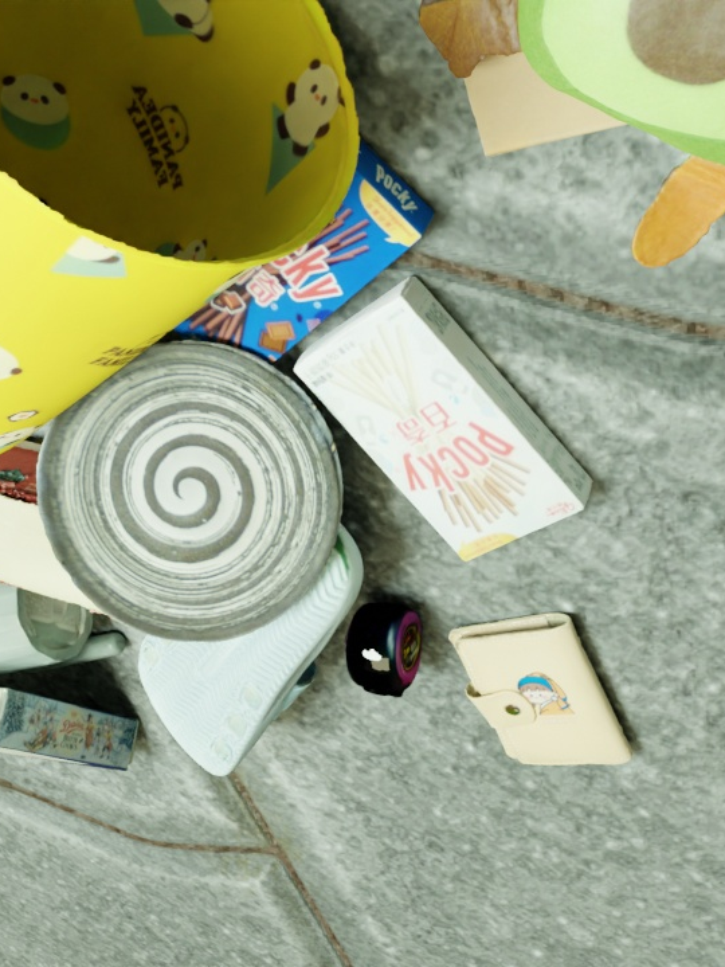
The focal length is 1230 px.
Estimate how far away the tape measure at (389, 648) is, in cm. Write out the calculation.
Edge pixels: (384, 601), (384, 696)
Physical size ~ 6.1 cm
Size in pixels = 696 - 601 = 95 px
Depth = focal length * physical size / size in pixels = 1230 * 6.1 / 95 = 79.0 cm
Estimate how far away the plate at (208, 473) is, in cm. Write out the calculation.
Edge pixels: (36, 490), (343, 490)
Physical size ~ 17.8 cm
Size in pixels = 343 - 36 = 307 px
Depth = focal length * physical size / size in pixels = 1230 * 17.8 / 307 = 71.3 cm
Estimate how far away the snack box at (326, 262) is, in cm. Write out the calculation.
Edge pixels: (184, 336), (372, 149)
Physical size ~ 14.1 cm
Size in pixels = sqrt((372 - 184)**2 + (336 - 149)**2) = 265 px
Depth = focal length * physical size / size in pixels = 1230 * 14.1 / 265 = 65.4 cm
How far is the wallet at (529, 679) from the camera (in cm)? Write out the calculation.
Edge pixels: (449, 633), (628, 761)
Physical size ~ 13.8 cm
Size in pixels = sqrt((628 - 449)**2 + (761 - 633)**2) = 220 px
Depth = focal length * physical size / size in pixels = 1230 * 13.8 / 220 = 77.2 cm
